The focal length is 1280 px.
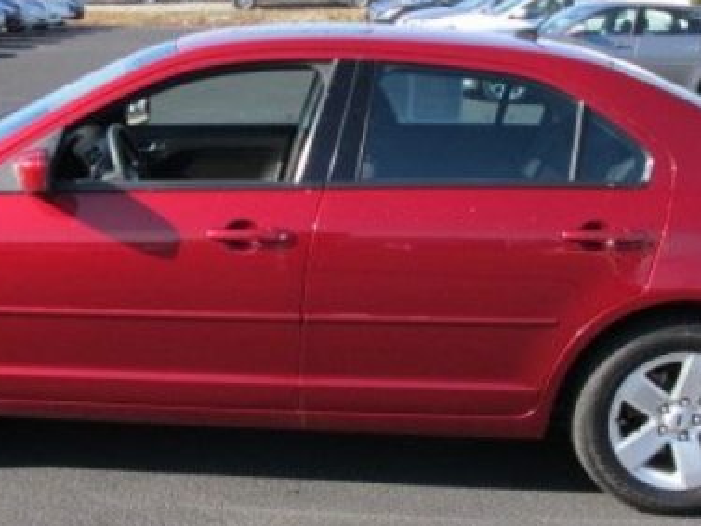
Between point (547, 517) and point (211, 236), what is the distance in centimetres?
144

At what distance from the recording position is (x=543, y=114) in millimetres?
4285

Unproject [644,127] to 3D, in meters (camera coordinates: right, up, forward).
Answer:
(0.96, 0.45, 4.24)

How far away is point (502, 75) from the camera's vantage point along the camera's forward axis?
4310 mm

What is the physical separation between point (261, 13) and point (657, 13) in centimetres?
2388

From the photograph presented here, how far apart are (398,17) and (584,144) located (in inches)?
881

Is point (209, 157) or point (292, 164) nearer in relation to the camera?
point (292, 164)

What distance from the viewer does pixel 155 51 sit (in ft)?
15.1

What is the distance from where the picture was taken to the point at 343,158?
164 inches

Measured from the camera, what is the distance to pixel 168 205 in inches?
161

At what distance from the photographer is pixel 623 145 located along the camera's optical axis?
4236 millimetres

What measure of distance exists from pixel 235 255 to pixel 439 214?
0.67 metres

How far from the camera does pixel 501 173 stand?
423cm

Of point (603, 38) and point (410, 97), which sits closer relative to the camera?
point (410, 97)

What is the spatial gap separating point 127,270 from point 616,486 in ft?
5.73

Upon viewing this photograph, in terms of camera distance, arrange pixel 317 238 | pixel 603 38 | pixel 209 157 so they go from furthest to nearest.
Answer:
pixel 603 38, pixel 209 157, pixel 317 238

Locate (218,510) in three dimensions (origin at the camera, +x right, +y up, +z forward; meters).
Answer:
(-0.43, -0.80, 4.18)

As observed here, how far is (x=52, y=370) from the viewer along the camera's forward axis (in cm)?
418

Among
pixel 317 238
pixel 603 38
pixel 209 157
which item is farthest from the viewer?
pixel 603 38

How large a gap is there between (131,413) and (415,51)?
5.07 ft

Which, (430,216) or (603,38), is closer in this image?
(430,216)

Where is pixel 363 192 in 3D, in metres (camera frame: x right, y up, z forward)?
(0.04, 0.23, 4.13)

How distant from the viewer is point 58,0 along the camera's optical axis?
34.0 meters
